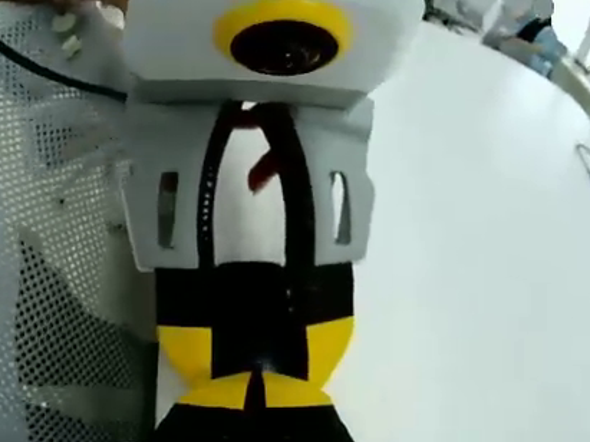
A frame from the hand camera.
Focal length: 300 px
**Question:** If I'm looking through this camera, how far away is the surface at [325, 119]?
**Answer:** Approximately 0.100 m.

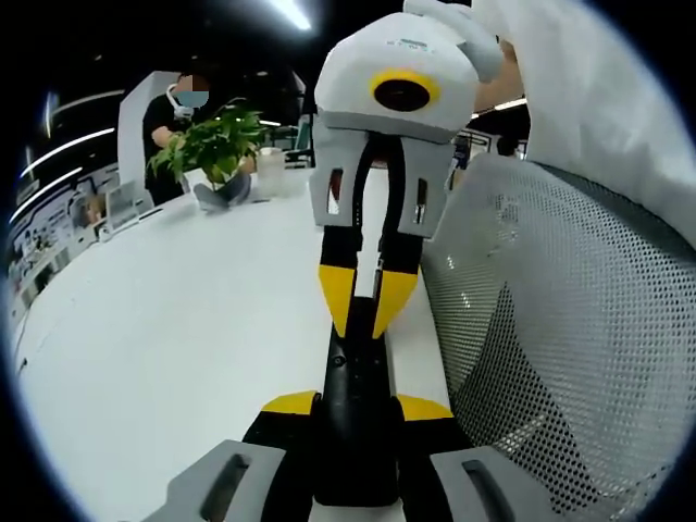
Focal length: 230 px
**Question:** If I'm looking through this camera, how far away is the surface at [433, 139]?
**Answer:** Approximately 0.106 m.

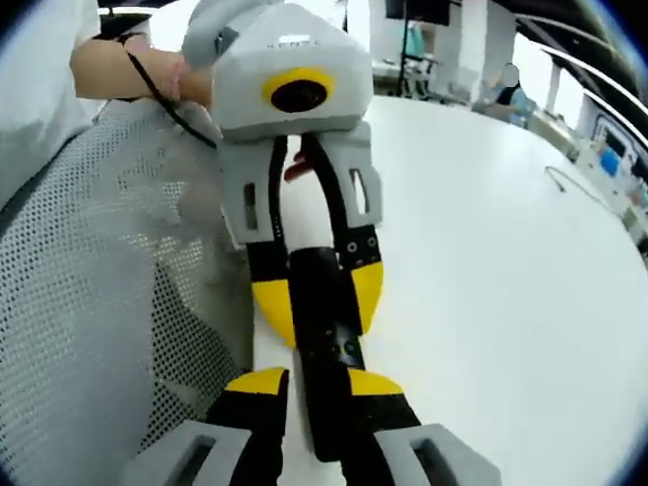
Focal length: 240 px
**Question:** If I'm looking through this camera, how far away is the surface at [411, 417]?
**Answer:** Approximately 0.061 m.

